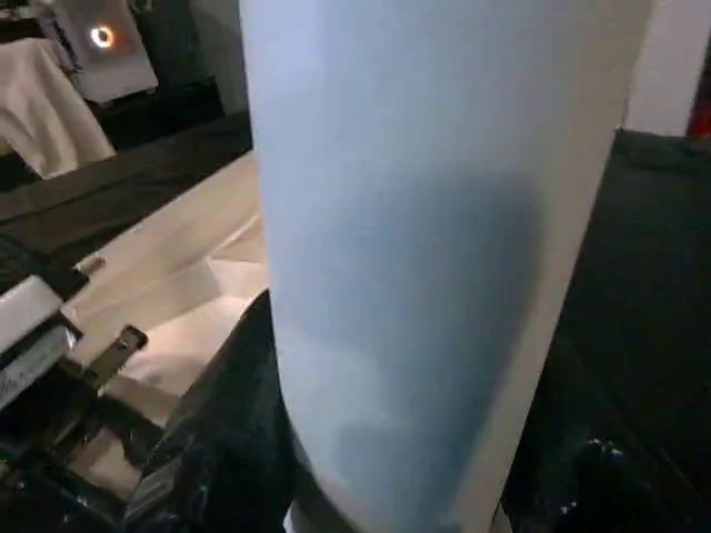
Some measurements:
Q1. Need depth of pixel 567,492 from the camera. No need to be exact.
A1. about 65 mm

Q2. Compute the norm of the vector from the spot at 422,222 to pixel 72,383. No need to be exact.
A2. about 224 mm

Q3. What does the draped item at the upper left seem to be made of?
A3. Cloth or fabric

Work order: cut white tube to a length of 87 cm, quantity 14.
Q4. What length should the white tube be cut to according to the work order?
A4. The white tube should be cut to a length of 87 cm.

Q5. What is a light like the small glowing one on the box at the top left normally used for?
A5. It is normally used to show that a device is switched on or to signal its status.

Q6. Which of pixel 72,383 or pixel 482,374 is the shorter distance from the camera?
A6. pixel 482,374

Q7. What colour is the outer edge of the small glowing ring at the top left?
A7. The outer edge of the glowing ring is orange.

